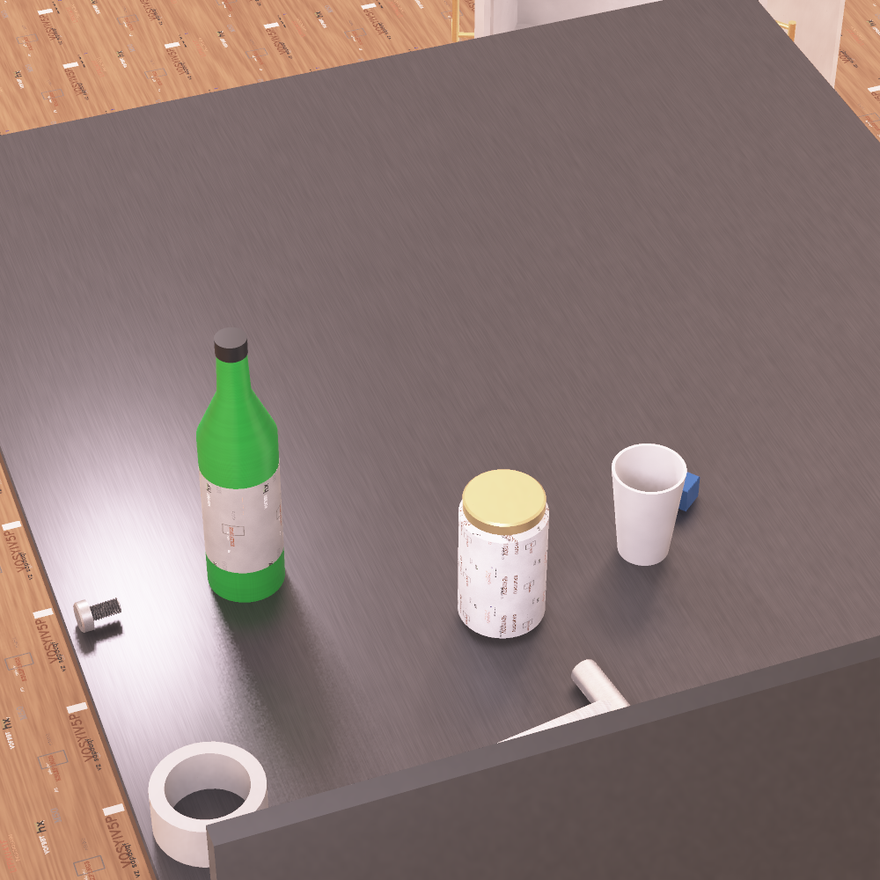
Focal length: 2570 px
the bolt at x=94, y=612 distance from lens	2.45 meters
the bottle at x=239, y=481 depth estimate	2.38 meters
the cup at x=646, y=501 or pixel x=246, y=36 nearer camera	the cup at x=646, y=501
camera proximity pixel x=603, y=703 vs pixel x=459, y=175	pixel x=603, y=703
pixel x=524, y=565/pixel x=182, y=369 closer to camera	pixel x=524, y=565
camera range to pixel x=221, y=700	2.39 meters
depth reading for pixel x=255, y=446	2.36 meters
